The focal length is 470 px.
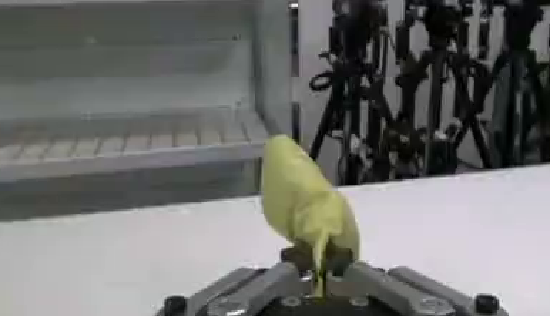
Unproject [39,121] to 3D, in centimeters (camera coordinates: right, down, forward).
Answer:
(-66.2, -10.3, 133.0)

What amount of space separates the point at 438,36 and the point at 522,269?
0.99m

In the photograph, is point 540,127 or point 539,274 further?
point 540,127

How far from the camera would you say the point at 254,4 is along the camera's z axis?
134.9cm

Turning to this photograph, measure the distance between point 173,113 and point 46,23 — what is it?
16.36 inches

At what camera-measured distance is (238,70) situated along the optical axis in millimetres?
1418

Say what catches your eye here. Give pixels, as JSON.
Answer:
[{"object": "cloth", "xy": [308, 207]}]

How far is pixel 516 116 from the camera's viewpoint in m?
1.35

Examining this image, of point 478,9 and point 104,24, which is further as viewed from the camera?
point 478,9

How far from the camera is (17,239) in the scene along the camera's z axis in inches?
22.16

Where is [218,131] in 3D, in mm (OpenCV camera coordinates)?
(-144, -69, 1211)

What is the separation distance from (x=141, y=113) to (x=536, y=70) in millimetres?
1213

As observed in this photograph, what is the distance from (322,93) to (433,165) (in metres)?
0.45

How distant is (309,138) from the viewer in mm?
1658

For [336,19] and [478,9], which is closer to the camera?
[336,19]

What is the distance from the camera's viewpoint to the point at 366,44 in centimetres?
117.8

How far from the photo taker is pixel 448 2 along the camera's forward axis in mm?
1270

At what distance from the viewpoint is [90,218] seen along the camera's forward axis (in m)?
0.61
